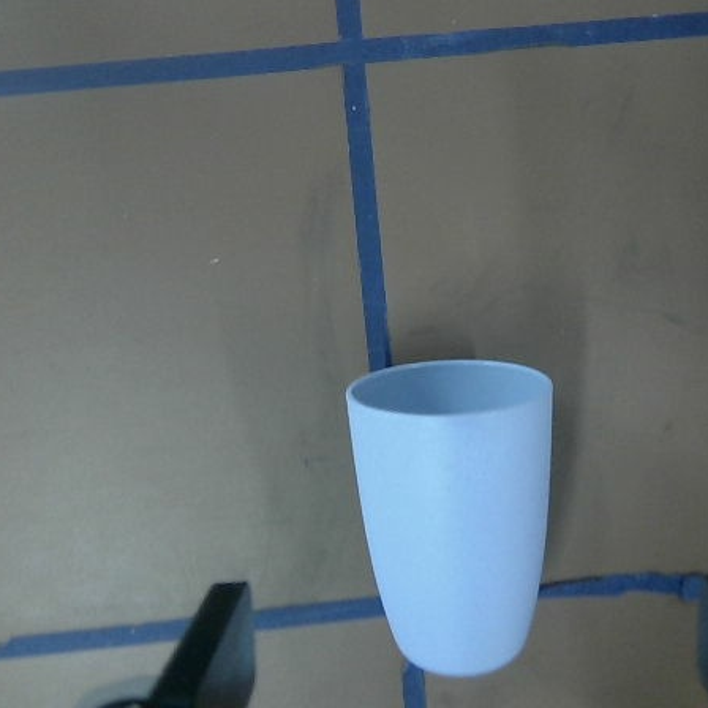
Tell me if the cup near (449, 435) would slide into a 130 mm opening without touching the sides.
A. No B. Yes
B

